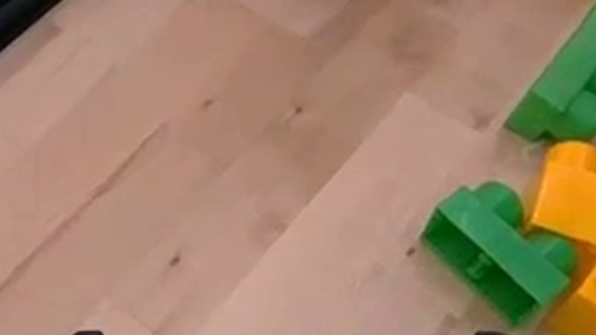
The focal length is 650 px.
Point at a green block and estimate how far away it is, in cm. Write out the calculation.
Position in the image: (515, 268)
Edge pixels: (449, 198), (555, 298)
Span in pixels = √((555 - 449)² + (298 - 198)²) = 146 px
Real span ≈ 6.2 cm
Depth = focal length · real span / span in pixels = 650 · 6.2 / 146 = 27.6 cm
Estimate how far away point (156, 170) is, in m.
0.35
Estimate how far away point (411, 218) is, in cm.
32.8
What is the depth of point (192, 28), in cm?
38.9
